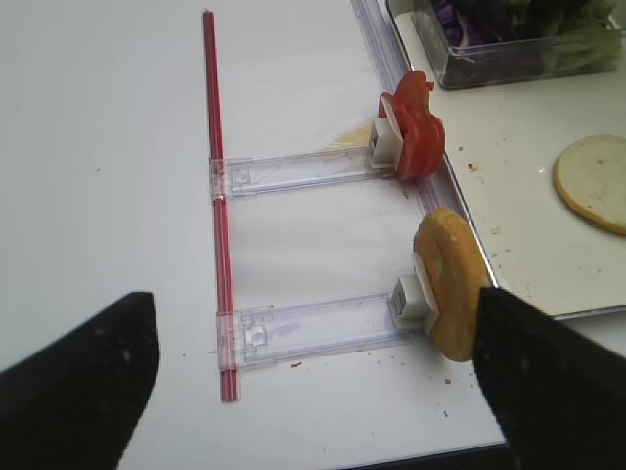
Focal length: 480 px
What's the distance to the spot at pixel 449,143 from the camera position? I need it in mm. Roughly is fine. Say it as you would aloud.
four hundred millimetres
How far into the scene is the spot at pixel 395,418, counting from the camera? I need it in mm. Roughly is fine. Say it as you would aloud.
two hundred eighty-eight millimetres
Camera-to-spot at pixel 381,398 range? I need it in mm. Roughly is fine. Say it as you would aloud.
two hundred ninety-five millimetres
How far does the spot at pixel 113,150 lie from the point of view of this shot? I need it in mm. Roughly is fine. Say it as you would aloud.
three hundred ninety-six millimetres
From the camera's point of view, which is nearer: the spot at pixel 155,43 or the spot at pixel 231,179?
the spot at pixel 231,179
How much distance separates the camera from the spot at pixel 361,270? I need it in mm. Roughly is fine. Say it as you would aloud.
three hundred forty-three millimetres
